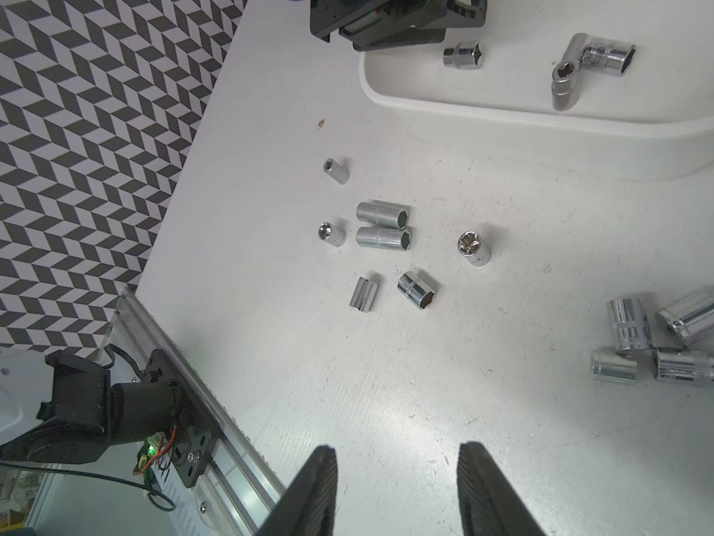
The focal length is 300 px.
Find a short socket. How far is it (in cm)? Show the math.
Location: (474, 250)
Edges: (462, 234), (484, 264)
Apparent span = √((484 − 462)² + (264 − 234)²) = 37 px
Real span ≈ 2.4 cm
Depth = focal length × real span / apparent span = 300 × 2.4 / 37 = 19.5 cm
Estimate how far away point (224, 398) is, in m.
0.328
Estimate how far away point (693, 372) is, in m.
0.139
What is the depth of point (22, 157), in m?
0.413
